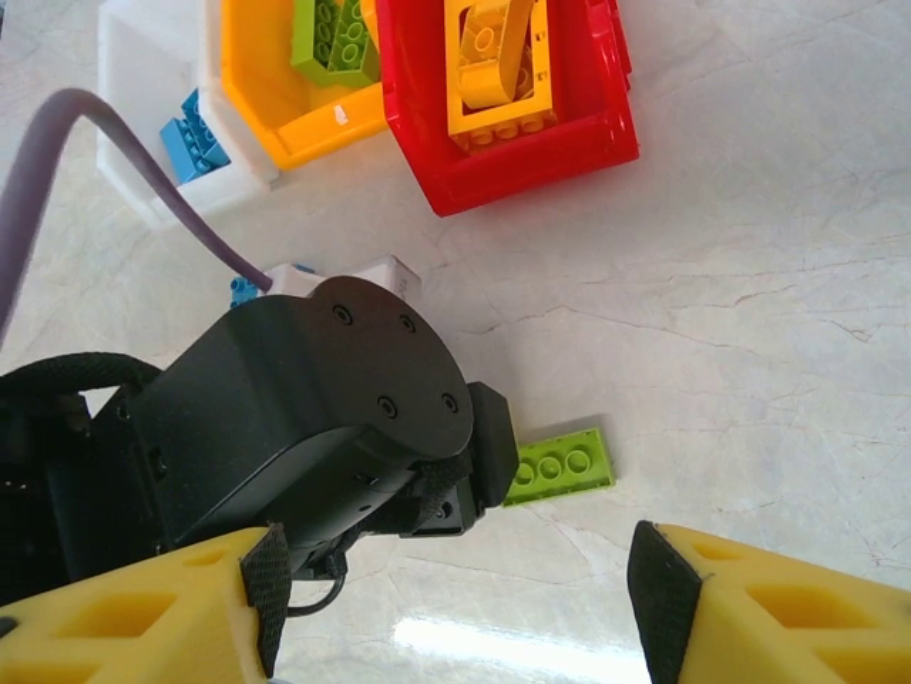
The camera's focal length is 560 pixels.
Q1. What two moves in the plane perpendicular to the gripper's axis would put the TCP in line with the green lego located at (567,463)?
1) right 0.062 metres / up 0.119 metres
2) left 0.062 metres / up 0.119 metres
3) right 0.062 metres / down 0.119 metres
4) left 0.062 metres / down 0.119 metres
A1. 3

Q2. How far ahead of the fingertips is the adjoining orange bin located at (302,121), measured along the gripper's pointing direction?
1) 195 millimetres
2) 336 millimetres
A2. 2

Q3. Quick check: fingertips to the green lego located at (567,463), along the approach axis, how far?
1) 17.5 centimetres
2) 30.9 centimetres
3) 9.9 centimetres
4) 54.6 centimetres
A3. 1

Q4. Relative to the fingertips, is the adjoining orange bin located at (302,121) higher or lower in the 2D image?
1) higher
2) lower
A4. 1

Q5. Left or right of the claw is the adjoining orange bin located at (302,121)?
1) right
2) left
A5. 2

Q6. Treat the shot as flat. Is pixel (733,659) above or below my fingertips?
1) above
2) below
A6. 2

